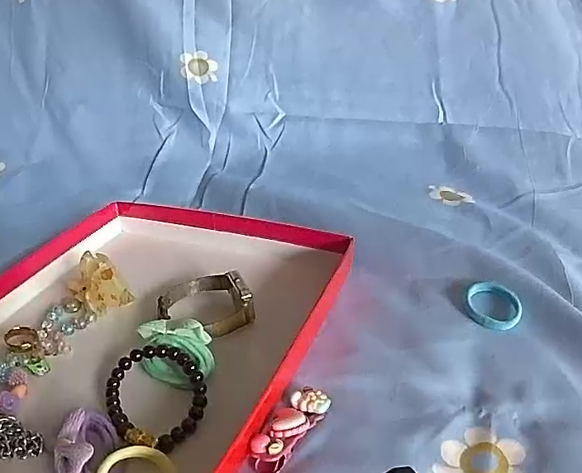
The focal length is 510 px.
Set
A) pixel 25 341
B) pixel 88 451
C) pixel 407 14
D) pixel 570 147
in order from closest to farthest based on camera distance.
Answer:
pixel 88 451, pixel 25 341, pixel 570 147, pixel 407 14

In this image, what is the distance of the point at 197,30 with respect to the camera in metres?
0.599

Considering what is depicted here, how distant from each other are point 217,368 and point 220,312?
0.056m

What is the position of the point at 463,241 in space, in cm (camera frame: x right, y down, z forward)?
(13.3, 0.0, 37.7)

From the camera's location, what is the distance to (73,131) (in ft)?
2.033

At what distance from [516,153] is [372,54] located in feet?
0.655

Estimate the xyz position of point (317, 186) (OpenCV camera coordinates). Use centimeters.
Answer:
(2.7, -4.9, 50.0)

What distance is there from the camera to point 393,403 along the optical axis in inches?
9.92

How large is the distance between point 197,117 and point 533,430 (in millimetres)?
491

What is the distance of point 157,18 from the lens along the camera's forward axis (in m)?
0.594

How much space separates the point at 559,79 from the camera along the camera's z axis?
0.524 m

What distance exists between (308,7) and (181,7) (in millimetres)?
159

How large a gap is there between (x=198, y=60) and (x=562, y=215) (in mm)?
438

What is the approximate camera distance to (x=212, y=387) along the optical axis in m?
0.258

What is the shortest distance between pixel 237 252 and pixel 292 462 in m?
0.207

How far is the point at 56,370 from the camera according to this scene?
0.266 metres

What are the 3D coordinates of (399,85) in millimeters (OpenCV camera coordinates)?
(133, -177, 573)

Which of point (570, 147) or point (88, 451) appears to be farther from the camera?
point (570, 147)

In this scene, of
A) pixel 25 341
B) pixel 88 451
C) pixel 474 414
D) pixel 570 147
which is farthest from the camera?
pixel 570 147

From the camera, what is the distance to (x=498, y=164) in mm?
507

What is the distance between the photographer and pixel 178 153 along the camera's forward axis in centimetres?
58.6

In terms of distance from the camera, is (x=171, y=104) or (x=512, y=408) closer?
(x=512, y=408)

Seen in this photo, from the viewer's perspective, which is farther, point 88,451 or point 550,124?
point 550,124
